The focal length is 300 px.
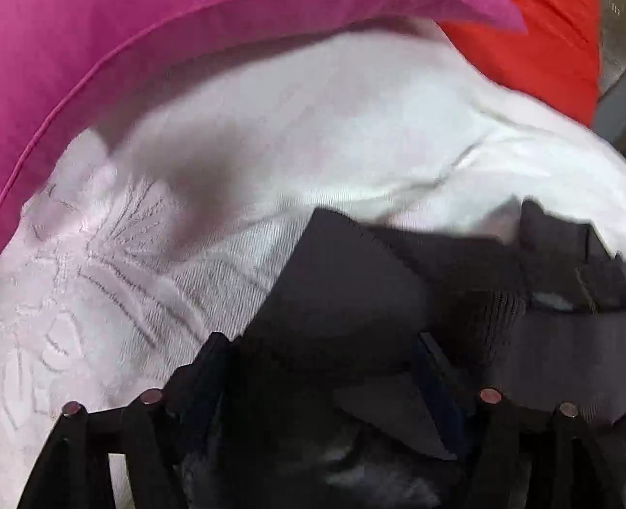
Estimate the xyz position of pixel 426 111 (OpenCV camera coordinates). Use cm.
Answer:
(8.7, -11.0, 19.7)

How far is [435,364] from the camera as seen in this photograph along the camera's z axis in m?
0.092

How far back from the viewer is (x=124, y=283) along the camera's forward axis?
0.514 ft

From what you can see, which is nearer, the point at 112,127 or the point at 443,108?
the point at 112,127

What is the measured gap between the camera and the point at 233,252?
0.557ft

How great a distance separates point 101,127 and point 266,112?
0.435 ft

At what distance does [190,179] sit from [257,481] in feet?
0.582

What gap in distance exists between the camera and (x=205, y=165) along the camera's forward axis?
18.1 cm

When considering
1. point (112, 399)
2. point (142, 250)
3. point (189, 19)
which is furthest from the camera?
point (142, 250)

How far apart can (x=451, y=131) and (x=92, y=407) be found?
321 millimetres

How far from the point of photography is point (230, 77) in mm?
162

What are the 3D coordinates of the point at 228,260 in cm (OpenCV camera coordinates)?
(-4.9, 0.3, 16.7)

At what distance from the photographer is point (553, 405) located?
0.110 m

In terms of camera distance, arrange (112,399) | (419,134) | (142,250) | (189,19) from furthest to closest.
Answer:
(419,134)
(142,250)
(112,399)
(189,19)

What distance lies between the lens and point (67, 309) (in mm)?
144

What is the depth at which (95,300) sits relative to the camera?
0.490 feet

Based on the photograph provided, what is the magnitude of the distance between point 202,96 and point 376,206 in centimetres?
13.7

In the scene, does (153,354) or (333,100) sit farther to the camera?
(333,100)

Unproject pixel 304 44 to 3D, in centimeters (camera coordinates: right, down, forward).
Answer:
(-0.6, -14.0, 16.1)

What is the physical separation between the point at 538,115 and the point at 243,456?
0.436 m

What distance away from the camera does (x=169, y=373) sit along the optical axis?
0.135 meters

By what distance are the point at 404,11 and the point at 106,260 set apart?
25.9cm

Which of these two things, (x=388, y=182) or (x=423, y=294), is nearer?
(x=423, y=294)
